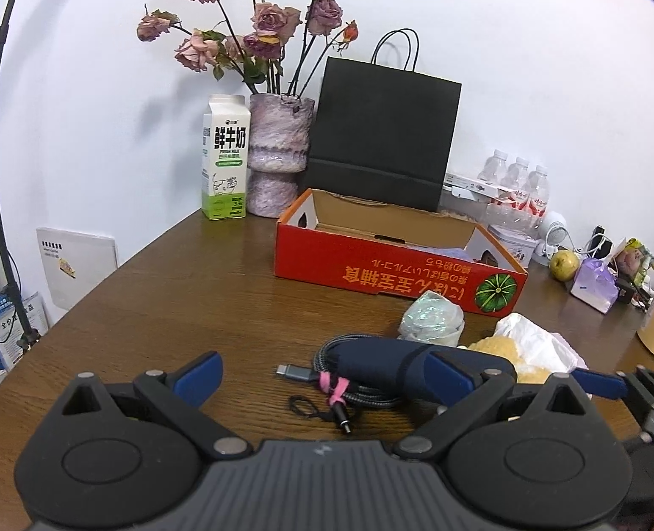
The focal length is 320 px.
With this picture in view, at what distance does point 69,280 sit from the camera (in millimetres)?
841

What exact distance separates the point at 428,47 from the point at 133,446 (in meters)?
0.756

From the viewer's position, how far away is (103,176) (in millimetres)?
699

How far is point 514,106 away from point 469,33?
7.78 inches

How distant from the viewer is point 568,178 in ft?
2.032

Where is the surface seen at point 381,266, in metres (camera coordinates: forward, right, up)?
(0.371, 0.064, -0.001)

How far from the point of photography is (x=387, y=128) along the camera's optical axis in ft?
1.726

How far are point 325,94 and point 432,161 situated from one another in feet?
0.752

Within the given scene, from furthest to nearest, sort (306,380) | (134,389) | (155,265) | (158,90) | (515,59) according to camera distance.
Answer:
(158,90)
(515,59)
(155,265)
(306,380)
(134,389)

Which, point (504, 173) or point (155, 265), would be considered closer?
point (155, 265)

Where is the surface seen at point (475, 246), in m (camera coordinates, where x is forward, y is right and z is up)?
(0.536, 0.273, 0.037)

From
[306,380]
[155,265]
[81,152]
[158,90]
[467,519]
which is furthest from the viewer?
[81,152]

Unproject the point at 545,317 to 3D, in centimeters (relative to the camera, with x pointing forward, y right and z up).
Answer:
(40.2, 34.0, -7.8)

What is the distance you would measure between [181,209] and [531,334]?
2.526 feet

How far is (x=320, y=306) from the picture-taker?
0.353 metres

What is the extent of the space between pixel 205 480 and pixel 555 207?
0.889 m

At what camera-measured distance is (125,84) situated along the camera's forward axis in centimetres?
59.2

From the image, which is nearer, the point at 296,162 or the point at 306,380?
the point at 306,380

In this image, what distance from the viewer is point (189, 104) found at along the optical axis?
62.2 cm

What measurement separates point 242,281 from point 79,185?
0.767 m

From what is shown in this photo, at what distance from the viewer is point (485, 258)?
1.599 feet

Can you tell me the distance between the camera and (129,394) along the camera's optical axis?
0.078 m

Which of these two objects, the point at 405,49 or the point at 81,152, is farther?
the point at 81,152
